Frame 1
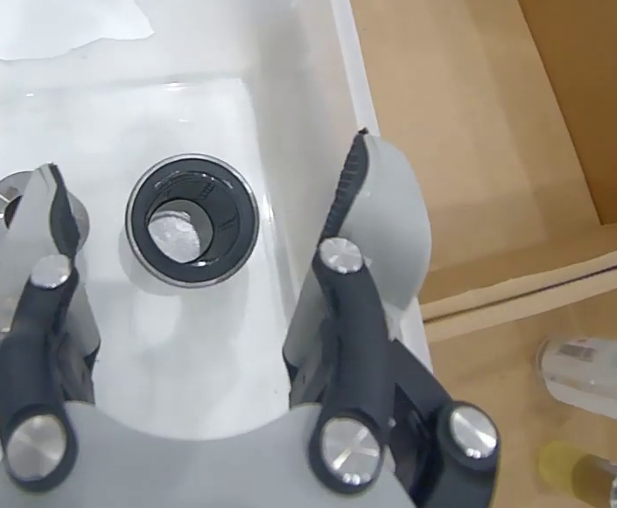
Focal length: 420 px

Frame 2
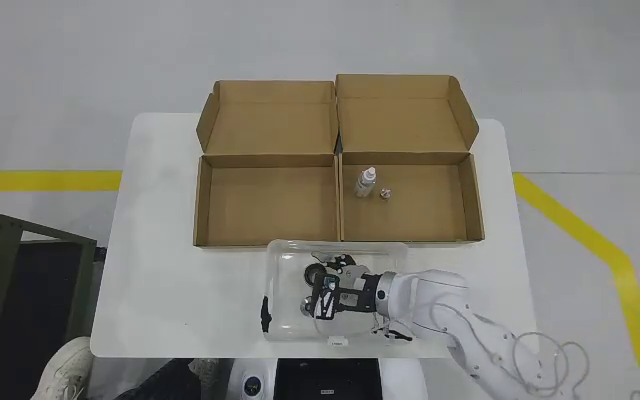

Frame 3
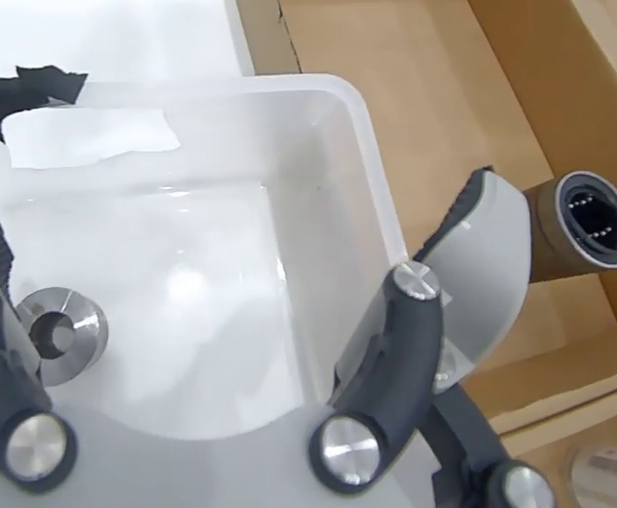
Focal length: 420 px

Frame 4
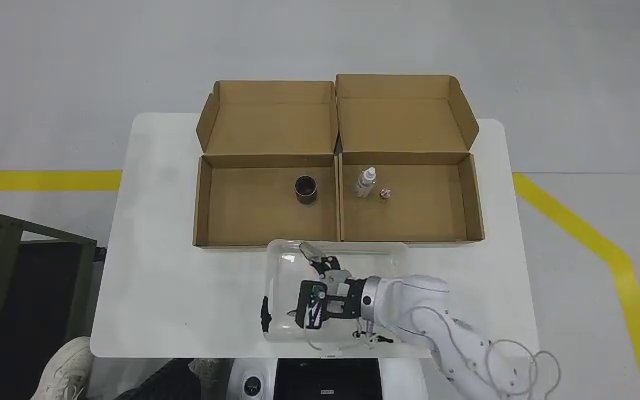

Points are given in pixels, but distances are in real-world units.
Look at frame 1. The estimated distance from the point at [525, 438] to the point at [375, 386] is 0.252 m.
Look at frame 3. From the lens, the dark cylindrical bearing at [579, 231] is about 0.230 m away.
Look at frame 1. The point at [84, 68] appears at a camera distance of 0.186 m.
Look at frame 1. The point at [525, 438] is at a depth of 0.287 m.
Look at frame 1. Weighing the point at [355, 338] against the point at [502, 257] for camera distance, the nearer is the point at [355, 338].
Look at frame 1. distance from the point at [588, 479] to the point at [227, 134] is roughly 0.263 m
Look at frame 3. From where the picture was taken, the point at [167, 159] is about 0.205 m away.
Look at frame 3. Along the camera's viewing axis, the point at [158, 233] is 0.231 m out.
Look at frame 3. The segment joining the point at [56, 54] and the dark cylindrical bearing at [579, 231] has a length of 0.313 m.
